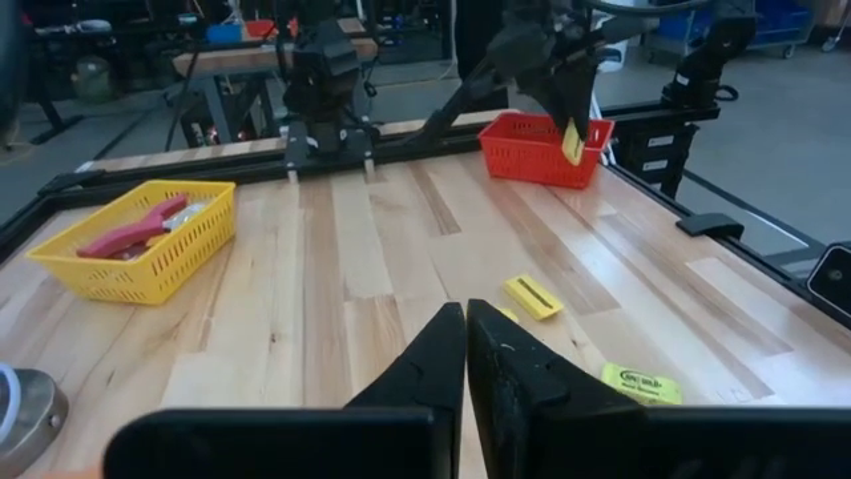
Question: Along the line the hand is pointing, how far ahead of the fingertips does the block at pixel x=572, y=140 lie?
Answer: 36.6 centimeters

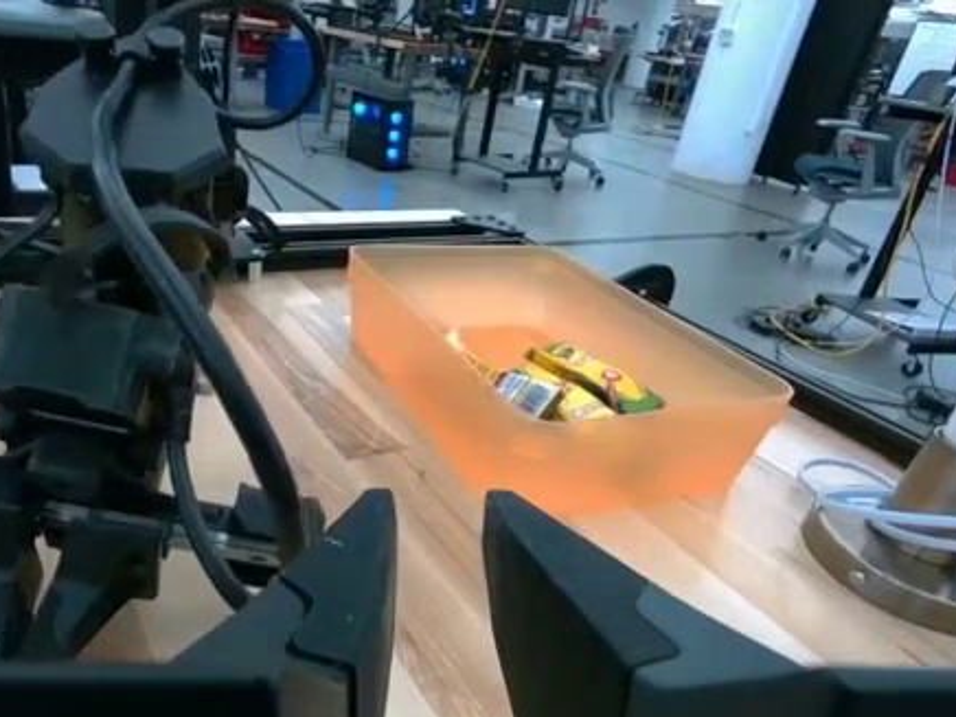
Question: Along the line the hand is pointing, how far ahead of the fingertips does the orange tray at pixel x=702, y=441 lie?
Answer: 25.8 centimeters

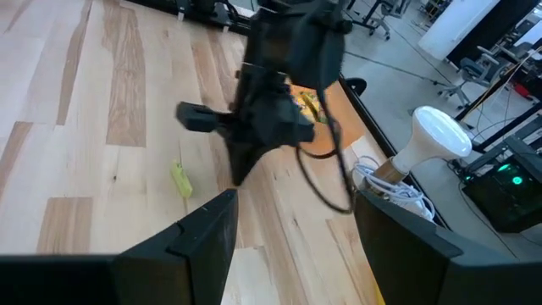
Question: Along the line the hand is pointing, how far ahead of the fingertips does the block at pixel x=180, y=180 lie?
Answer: 21.7 centimeters

